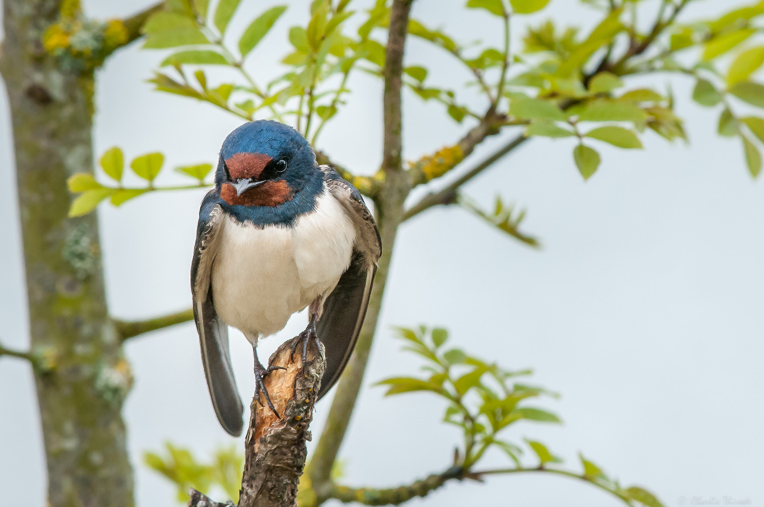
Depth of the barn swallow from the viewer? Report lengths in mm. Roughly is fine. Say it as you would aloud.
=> four hundred fifty millimetres
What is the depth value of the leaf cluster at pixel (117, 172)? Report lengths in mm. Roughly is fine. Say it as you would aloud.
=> four hundred sixty-seven millimetres
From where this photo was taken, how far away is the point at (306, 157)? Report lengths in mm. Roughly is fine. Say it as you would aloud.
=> four hundred fifty-three millimetres
